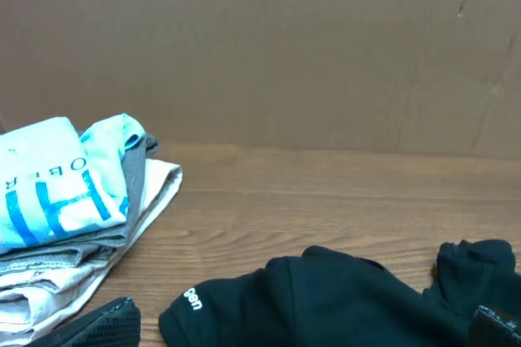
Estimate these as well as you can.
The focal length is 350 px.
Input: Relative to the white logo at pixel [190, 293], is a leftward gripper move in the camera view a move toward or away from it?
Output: toward
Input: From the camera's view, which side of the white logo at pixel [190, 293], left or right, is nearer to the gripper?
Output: right
